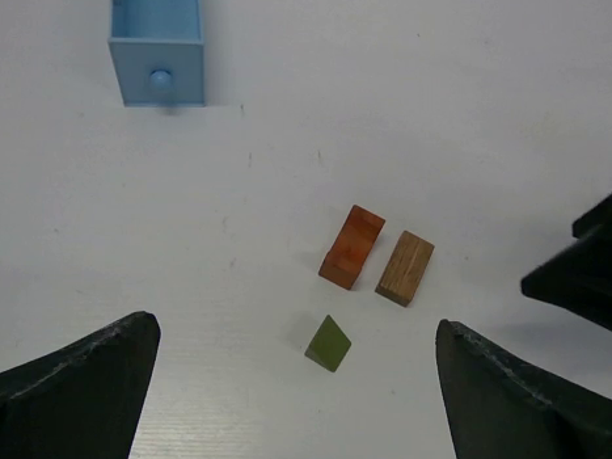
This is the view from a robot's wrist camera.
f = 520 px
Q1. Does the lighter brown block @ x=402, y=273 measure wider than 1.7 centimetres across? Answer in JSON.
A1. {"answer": true}

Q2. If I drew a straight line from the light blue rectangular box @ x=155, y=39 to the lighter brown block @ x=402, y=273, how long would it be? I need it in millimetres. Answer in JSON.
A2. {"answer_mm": 270}

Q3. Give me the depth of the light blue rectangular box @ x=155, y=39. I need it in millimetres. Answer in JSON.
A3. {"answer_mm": 400}

